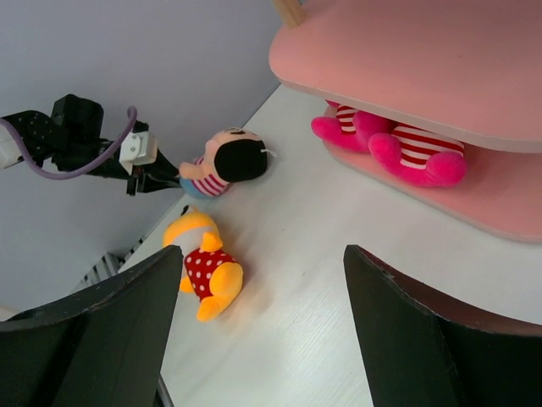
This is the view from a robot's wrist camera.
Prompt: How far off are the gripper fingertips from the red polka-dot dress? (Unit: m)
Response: About 0.368 m

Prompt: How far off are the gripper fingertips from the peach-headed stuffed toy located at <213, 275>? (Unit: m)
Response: About 0.342 m

